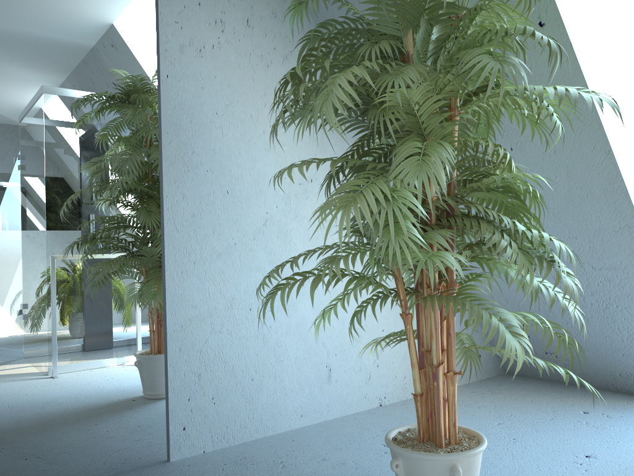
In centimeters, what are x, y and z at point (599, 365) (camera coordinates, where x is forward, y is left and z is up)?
(293, -150, -68)

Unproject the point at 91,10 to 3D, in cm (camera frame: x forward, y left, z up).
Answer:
(208, 85, 86)

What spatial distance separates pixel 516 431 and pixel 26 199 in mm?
2168

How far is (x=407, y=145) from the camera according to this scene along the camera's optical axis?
4.32 feet

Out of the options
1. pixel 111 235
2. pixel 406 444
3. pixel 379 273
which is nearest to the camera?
pixel 379 273

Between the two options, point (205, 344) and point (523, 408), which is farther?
point (523, 408)

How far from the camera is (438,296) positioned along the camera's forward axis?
4.69 ft

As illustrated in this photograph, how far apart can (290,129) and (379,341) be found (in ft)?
4.09

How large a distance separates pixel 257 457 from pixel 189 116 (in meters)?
1.41

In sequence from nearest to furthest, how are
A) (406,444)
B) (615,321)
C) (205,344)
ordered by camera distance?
(406,444) → (205,344) → (615,321)

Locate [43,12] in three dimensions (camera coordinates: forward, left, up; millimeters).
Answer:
(1978, 985, 811)

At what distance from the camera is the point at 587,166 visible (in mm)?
2249

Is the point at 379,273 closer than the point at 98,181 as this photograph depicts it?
Yes

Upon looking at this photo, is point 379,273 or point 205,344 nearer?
point 379,273

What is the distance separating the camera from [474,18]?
4.56 feet

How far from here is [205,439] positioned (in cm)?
226

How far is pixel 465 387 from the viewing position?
318 centimetres

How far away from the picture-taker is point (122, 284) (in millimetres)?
2102

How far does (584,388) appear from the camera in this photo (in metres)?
3.07

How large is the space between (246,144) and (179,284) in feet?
2.25

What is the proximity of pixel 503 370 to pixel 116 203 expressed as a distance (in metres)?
2.59

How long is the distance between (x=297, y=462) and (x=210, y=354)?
56cm

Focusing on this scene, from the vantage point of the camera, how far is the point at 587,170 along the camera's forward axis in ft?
7.42
